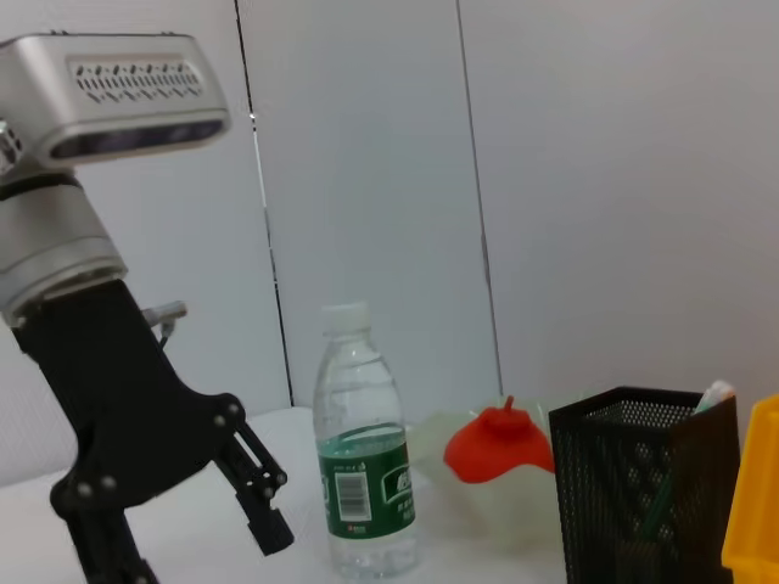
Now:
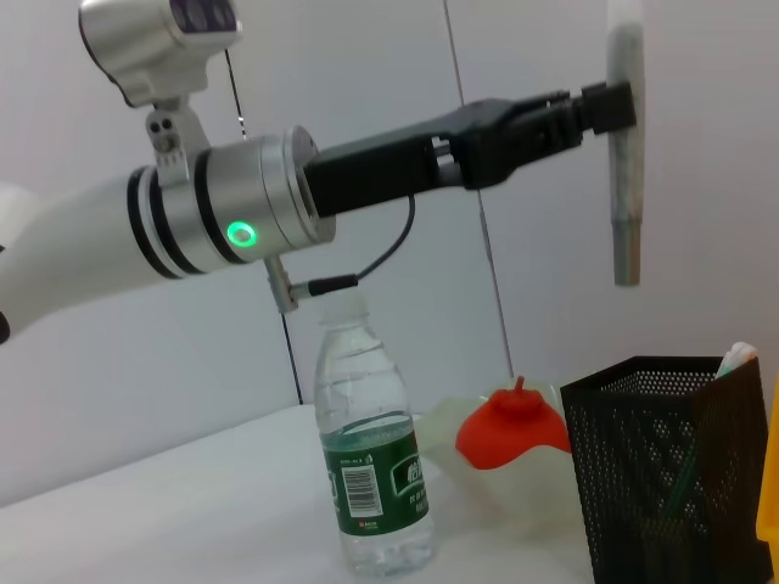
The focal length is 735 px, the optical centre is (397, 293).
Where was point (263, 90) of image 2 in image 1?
[277, 98]
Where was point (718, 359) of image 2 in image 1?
[698, 395]
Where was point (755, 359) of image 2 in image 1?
[732, 398]
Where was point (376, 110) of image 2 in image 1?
[387, 126]
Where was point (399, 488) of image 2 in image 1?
[389, 496]
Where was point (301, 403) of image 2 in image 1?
[293, 402]
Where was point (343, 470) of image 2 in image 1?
[336, 475]
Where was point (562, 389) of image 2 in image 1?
[550, 414]
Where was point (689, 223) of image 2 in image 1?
[681, 260]
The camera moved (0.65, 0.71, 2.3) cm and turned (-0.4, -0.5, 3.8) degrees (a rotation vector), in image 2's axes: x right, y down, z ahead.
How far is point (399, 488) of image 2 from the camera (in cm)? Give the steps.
In image 1: (389, 496)
Lens distortion: small
With the camera's turn undone = (389, 496) rotated by (0.4, 0.5, -3.8) degrees = (409, 490)
Shift in x = 409 - 399 = 10 px
Pixels from centre = 409 - 397 = 12 px
Depth = (focal length * move right - pixels from centre * move ahead) / shift = (735 * 0.65 - 12 * 2.3) / 10 = (477.75 - 27.6) / 10 = 450.15 / 10 = 45.0 cm
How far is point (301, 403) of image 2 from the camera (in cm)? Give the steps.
In image 1: (293, 402)
Lens distortion: small
With the camera's turn undone = (293, 402) rotated by (0.4, 0.5, -3.8) degrees = (307, 403)
Shift in x = 307 - 301 = 6 px, too small to triangulate
Depth by eye ≈ 102.1 cm
